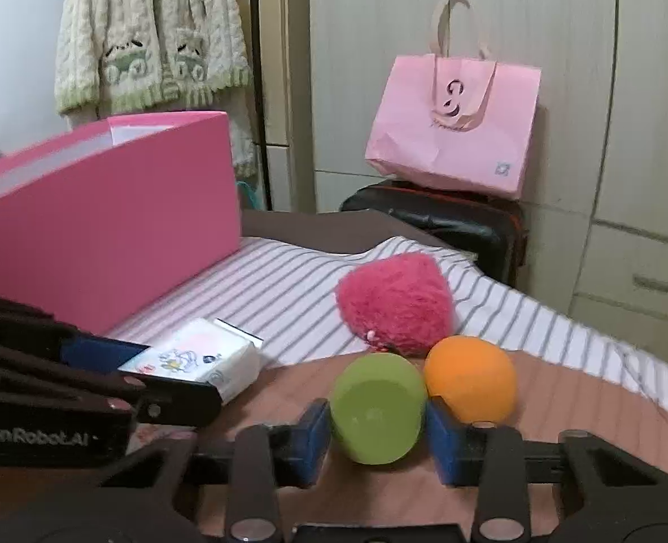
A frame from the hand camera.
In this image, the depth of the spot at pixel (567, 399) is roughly 17.6 centimetres.
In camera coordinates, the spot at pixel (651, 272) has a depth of 73.7 centimetres.
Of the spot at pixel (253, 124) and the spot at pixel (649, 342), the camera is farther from the spot at pixel (253, 124).
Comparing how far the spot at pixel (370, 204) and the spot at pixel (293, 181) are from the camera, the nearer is the spot at pixel (370, 204).
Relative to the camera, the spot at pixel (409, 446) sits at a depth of 13.2 centimetres.
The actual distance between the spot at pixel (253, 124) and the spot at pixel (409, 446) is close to 129.6 centimetres.
